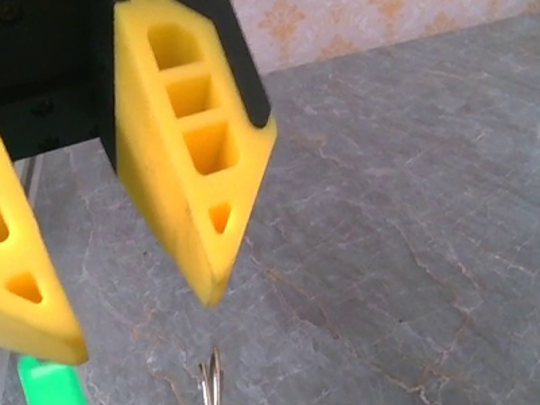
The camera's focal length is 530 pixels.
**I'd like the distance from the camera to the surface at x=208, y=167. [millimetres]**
I'd estimate 118 mm.

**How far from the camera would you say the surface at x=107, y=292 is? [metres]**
Approximately 0.371 m.

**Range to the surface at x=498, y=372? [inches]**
Depth: 11.5 in.

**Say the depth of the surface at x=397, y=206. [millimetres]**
I'd estimate 416 mm.

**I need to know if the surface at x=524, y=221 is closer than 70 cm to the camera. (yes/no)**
Yes

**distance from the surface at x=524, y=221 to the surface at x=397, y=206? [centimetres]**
Straight line: 8.7 cm.

